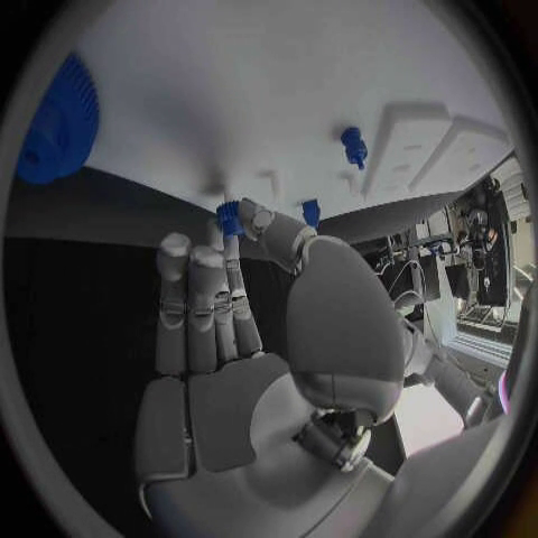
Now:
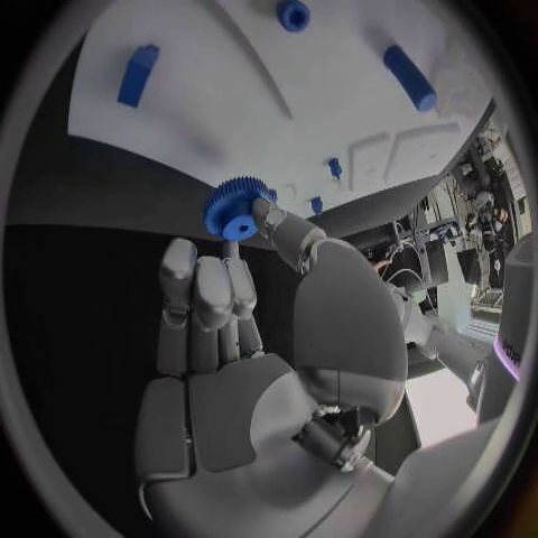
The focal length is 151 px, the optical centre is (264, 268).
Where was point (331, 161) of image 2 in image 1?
[347, 135]
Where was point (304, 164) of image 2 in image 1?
[296, 131]
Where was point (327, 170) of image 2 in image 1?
[341, 152]
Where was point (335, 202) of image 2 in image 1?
[339, 209]
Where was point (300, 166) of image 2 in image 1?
[289, 135]
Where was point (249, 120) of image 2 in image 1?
out of view
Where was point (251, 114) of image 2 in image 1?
out of view
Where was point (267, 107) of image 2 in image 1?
out of view
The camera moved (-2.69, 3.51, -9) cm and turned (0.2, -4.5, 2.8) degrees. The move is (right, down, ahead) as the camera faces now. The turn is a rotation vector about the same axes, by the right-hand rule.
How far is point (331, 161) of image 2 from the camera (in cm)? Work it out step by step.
In image 1: (347, 135)
Lens distortion: too large to triangulate
Estimated depth ≈ 15.9 cm
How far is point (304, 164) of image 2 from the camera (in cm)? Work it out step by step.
In image 1: (296, 131)
Lens distortion: too large to triangulate
Estimated depth ≈ 16.4 cm
